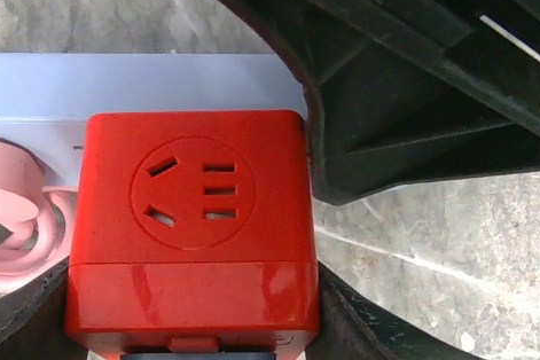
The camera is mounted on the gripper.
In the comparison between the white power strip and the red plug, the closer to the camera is the red plug.
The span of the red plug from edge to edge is 2 in.
